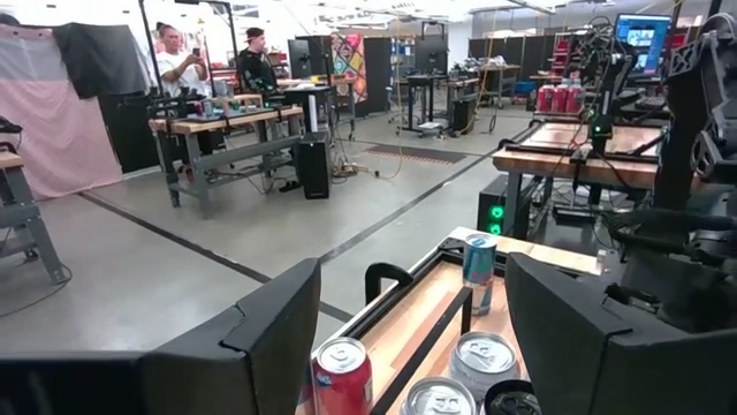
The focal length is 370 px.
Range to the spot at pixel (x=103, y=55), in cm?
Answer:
429.0 centimetres
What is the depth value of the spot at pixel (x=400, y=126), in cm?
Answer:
653.6 centimetres
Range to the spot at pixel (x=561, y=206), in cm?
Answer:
270.4 centimetres
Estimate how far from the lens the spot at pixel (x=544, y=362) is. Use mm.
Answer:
84 millimetres
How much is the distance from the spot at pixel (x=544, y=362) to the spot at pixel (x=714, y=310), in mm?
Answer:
278 millimetres
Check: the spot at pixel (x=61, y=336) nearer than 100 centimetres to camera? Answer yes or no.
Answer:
no
